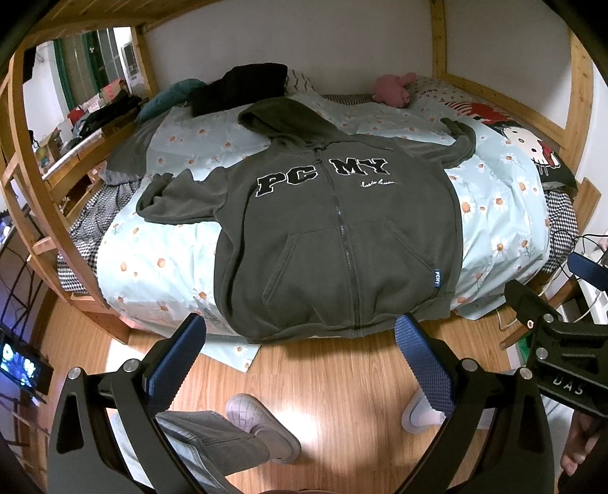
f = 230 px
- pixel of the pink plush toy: 391,89
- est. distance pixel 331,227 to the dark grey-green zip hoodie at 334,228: 0.008 m
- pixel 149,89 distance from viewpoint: 1.028 m
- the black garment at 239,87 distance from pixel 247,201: 0.731 m
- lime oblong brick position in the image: Not in view
